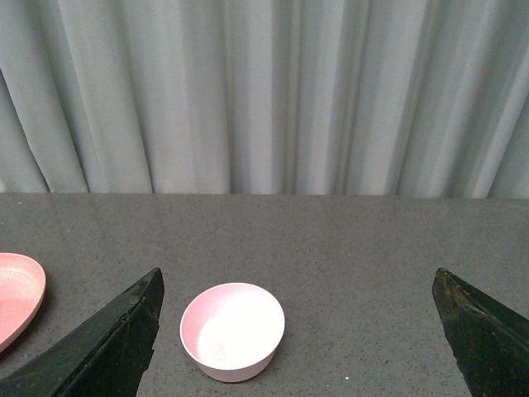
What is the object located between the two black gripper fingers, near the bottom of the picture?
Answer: It is a pale pink bowl.
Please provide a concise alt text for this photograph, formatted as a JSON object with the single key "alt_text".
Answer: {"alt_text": "A pale pink bowl on a dark grey surface between two black gripper fingers, with a salmon-pink dish at the left edge and a grey curtain behind."}
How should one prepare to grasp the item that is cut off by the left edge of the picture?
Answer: One should first move the camera to the left until the whole item is visible, and then grip it gently by its rim.
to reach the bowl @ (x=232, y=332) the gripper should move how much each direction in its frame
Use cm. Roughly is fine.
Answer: 5 centimetres to the left, then 29 centimetres down, then 21 centimetres forward
